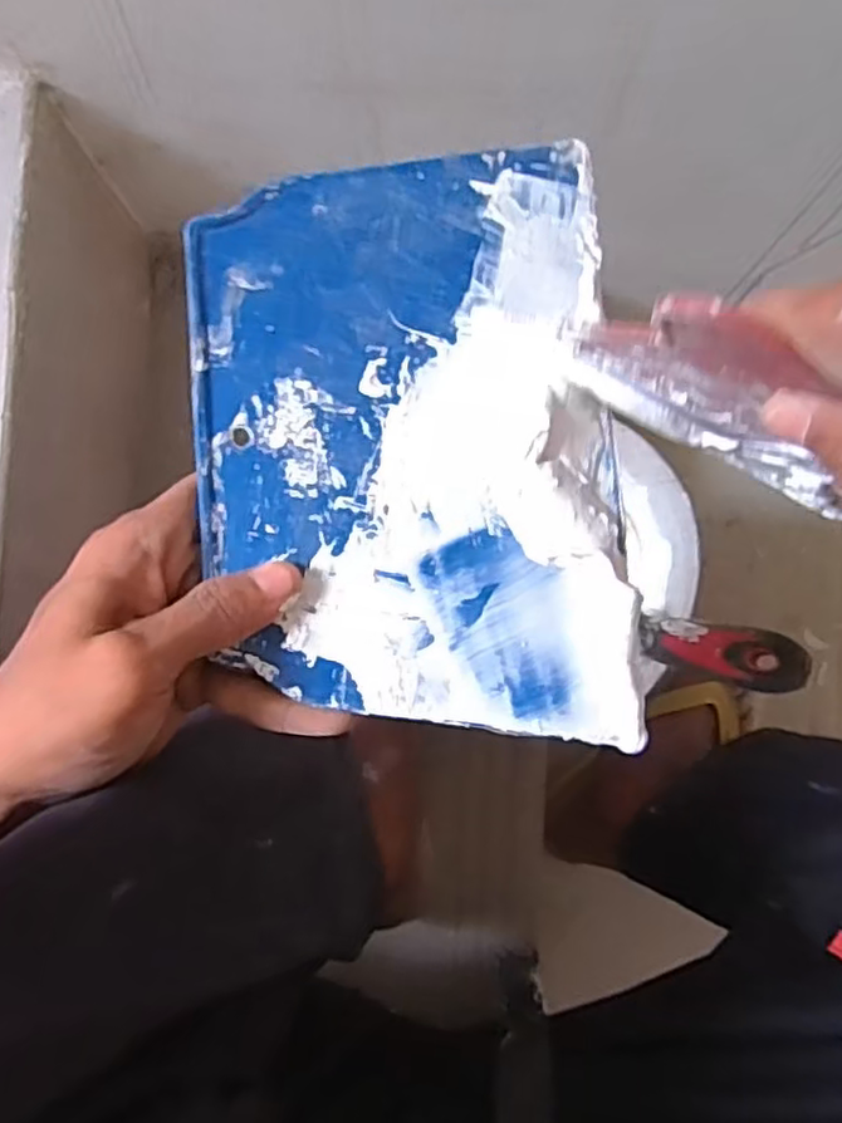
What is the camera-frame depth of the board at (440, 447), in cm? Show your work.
Edge pixels: (437, 157), (437, 726)
True size parallel to the image plane ≈ 19.3 cm
Size in pixels = 726 - 157 = 569 px
Focal length ≈ 840 px
Distance from the camera = focal length × true size / size in pixels = 840 × 19.3 / 569 = 28.5 cm
